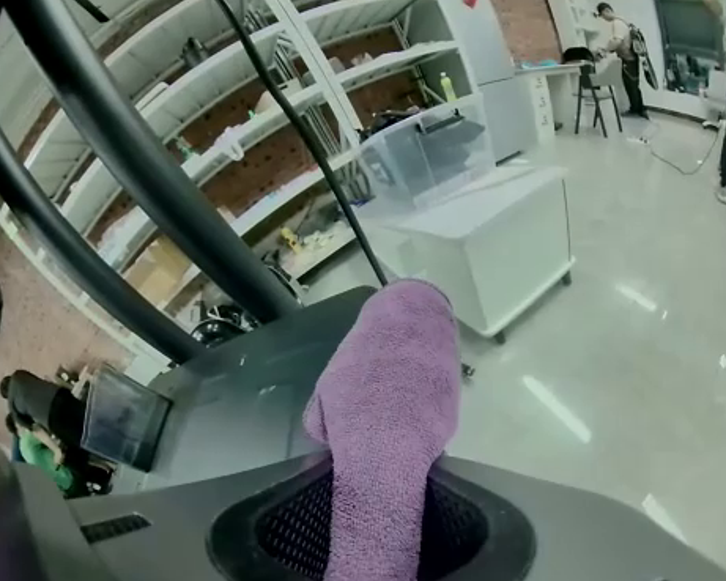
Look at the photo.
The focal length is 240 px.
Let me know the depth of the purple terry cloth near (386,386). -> about 8.5 cm
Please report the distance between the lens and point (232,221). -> about 143.9 cm
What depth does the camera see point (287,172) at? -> about 185.1 cm
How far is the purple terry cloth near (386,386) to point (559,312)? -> about 91.4 cm
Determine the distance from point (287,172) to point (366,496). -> about 215.3 cm
